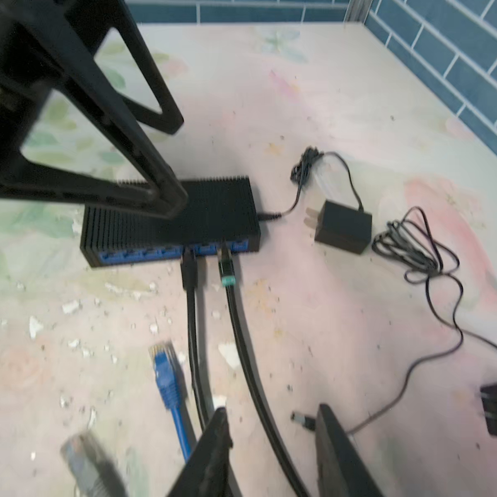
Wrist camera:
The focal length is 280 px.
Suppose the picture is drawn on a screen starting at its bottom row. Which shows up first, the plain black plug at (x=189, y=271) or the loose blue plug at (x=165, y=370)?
the loose blue plug
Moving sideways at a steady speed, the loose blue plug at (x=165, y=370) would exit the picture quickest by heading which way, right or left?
left
